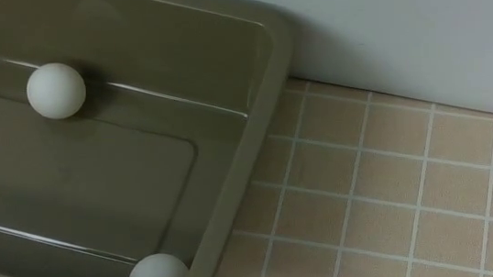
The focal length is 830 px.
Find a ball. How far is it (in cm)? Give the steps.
Position in the image: (55, 90)
Endpoints: (27, 91), (85, 91)
Apparent size = 85 - 27 = 58 px
Real size: about 4.0 cm
Distance from the camera = focal length * real size / apparent size = 830 * 4.0 / 58 = 57.2 cm
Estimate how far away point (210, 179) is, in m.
0.59
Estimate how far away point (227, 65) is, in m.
0.58
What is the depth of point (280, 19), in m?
0.54
